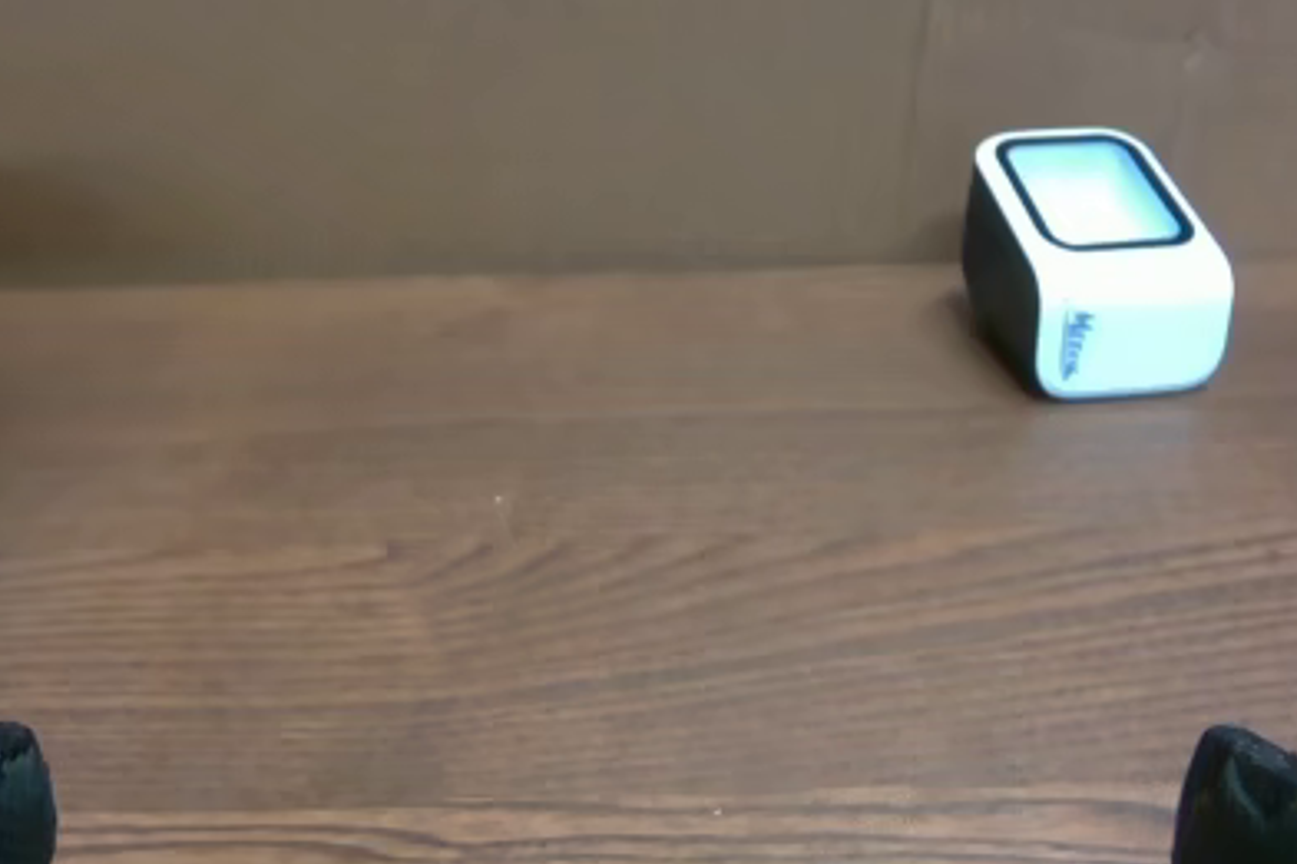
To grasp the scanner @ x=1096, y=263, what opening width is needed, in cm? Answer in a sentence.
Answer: The scanner @ x=1096, y=263 is approximately 11.4 centimeters in width.
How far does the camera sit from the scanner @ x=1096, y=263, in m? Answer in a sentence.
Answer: Seen from the camera, the scanner @ x=1096, y=263 lies at a depth of 0.461 meters.
